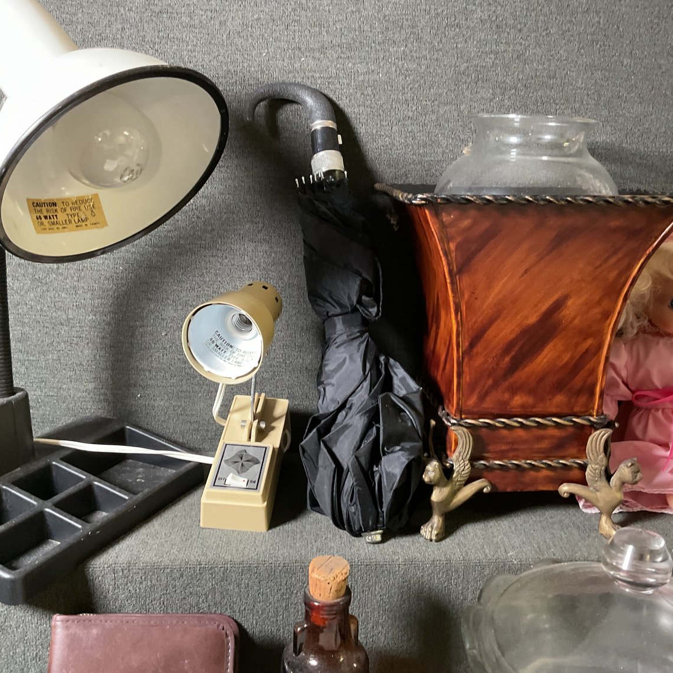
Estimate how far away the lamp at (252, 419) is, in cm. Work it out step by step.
Edges: (231, 290), (246, 530)
Real size ≈ 20.6 cm
Size in pixels = √((246 - 231)² + (530 - 290)²) = 240 px
Focal length ≈ 750 px
Depth = focal length · real size / size in pixels = 750 · 20.6 / 240 = 64.4 cm
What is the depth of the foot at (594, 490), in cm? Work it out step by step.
Edges: (601, 428), (609, 539)
Real size ≈ 8.8 cm
Size in pixels = √((609 - 601)² + (539 - 428)²) = 111 px
Depth = focal length · real size / size in pixels = 750 · 8.8 / 111 = 59.5 cm
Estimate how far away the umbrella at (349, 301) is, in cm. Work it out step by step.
Edges: (309, 86), (380, 539)
Real size ≈ 37.4 cm
Size in pixels = √((380 - 309)² + (539 - 86)²) = 459 px
Depth = focal length · real size / size in pixels = 750 · 37.4 / 459 = 61.1 cm
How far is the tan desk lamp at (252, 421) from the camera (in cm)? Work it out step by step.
Edges: (229, 291), (245, 530)
Real size ≈ 20.6 cm
Size in pixels = √((245 - 229)² + (530 - 291)²) = 240 px
Depth = focal length · real size / size in pixels = 750 · 20.6 / 240 = 64.4 cm
